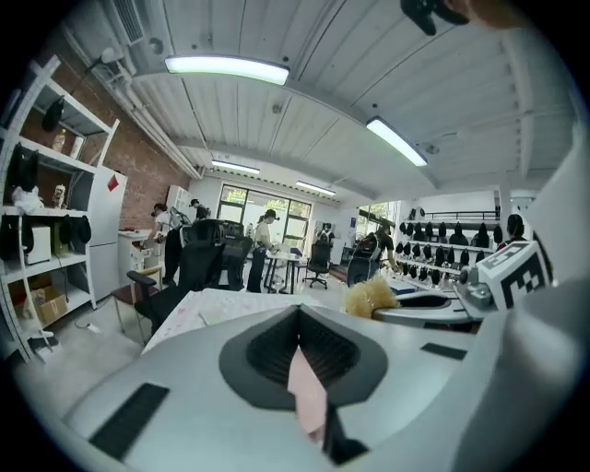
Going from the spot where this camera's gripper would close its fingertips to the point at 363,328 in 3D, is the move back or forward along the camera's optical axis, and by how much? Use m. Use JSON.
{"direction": "back", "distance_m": 0.050}

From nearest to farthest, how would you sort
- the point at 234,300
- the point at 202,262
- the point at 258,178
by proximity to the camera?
the point at 234,300 → the point at 202,262 → the point at 258,178

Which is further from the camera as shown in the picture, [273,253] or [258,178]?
[258,178]

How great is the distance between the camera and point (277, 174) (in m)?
3.860

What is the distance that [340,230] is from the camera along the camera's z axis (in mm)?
5061

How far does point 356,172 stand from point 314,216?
2.150 m

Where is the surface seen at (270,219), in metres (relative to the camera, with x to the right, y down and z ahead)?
(-0.403, -0.277, 2.271)

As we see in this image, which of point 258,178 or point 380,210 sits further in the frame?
point 380,210

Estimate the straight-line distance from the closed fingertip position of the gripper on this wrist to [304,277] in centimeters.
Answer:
338.0

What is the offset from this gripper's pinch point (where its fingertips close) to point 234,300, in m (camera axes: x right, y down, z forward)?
(-0.285, 0.245, 0.464)

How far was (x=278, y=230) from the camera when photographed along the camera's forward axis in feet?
15.354

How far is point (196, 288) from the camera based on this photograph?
2.650 feet

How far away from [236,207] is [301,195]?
7.348 feet

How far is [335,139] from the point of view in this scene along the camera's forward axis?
6.648ft

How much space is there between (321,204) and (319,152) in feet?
7.928

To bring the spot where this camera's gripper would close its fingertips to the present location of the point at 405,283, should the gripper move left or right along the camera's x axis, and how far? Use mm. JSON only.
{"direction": "right", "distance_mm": 1621}

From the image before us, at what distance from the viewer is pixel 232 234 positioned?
4.120 ft

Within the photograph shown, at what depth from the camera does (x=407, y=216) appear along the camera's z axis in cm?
249.0

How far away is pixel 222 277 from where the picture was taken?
126.4cm

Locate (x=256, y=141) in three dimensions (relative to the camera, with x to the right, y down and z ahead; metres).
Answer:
(-0.761, -1.909, 2.403)

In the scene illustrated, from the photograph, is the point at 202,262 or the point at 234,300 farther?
the point at 202,262

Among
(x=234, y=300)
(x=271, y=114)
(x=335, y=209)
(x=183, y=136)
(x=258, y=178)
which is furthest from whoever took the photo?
(x=335, y=209)

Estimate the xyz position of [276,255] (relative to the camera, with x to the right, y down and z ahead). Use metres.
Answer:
(-0.295, 0.309, 2.161)

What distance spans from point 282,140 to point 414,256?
129.00 inches

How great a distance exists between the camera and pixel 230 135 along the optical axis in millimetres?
2206

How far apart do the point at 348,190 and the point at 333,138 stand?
5.666ft

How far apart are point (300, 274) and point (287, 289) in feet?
3.021
